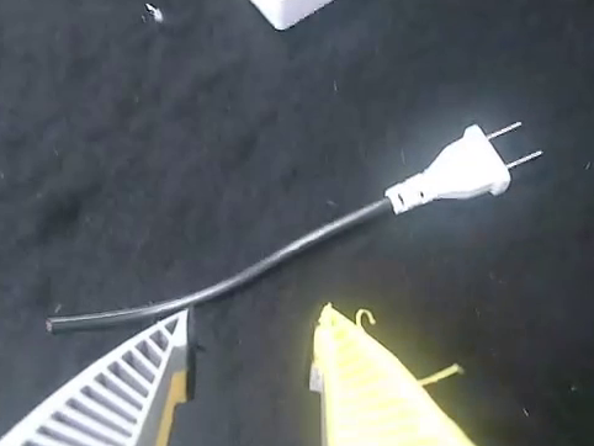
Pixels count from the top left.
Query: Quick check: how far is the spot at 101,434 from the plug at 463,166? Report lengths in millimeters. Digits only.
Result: 149
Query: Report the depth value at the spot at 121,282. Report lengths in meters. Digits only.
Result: 0.20
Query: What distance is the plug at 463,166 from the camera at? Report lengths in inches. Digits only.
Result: 8
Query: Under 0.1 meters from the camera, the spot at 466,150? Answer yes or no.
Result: no
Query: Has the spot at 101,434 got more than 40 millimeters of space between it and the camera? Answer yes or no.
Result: yes
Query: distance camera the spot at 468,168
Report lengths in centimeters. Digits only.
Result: 19
